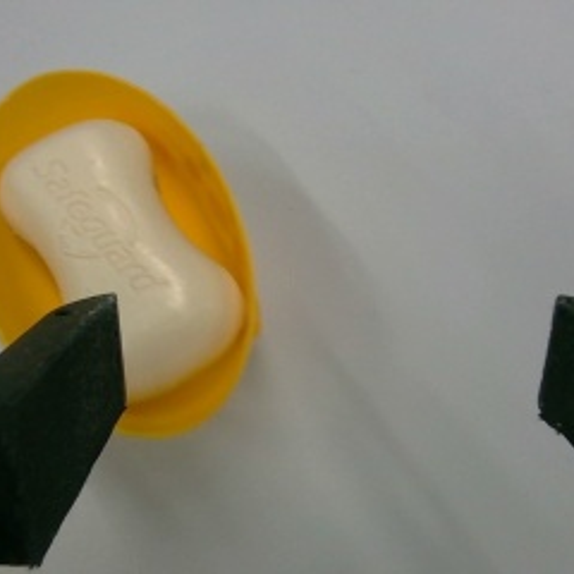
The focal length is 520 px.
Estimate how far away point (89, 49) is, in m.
0.250
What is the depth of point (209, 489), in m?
0.172
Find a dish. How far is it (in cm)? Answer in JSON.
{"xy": [5, 288], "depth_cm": 15.4}
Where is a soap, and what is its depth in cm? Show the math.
Position in the image: (115, 252)
Edges: (61, 291), (171, 220)
Span in pixels = sqrt((171 - 61)^2 + (291 - 220)^2) = 131 px
Actual span ≈ 3.8 cm
Depth = focal length * actual span / span in pixels = 520 * 3.8 / 131 = 15.1 cm
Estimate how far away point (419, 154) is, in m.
0.226
